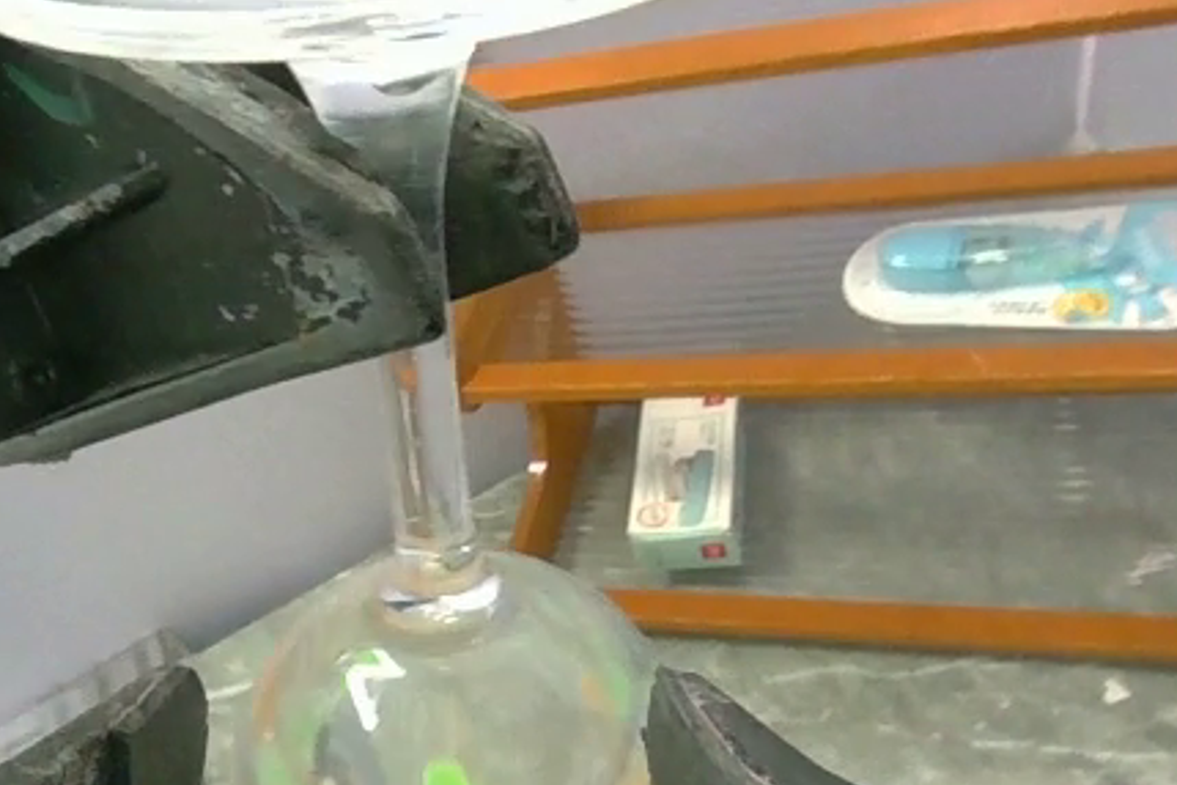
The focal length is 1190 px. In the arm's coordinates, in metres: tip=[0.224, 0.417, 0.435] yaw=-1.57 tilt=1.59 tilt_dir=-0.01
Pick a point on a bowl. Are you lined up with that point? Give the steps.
Bowl: pixel (456, 767)
Spot straight below the gripper: (425, 690)
Error right in the picture ≈ 0.004 m
Error up in the picture ≈ -0.010 m
Picture right, in the arm's axes = (cos(yaw), sin(yaw)) = (cos(-1.57), sin(-1.57)) = (0.001, -1.000)
Picture up, in the arm's axes = (-sin(yaw), cos(yaw)) = (1.000, 0.001)
Move = error right × picture right + error up × picture up = 0.004 × (0.001, -1.000) + (-0.010) × (1.000, 0.001) = (-0.010, -0.004) m
New position = tip + move = (0.224, 0.417) + (-0.010, -0.004) = (0.214, 0.413) m
Distance to move = √((-0.010)² + (-0.004)²) = 0.011 m
Lined up (within 0.02 m)? 0.011 < 0.02, so yes
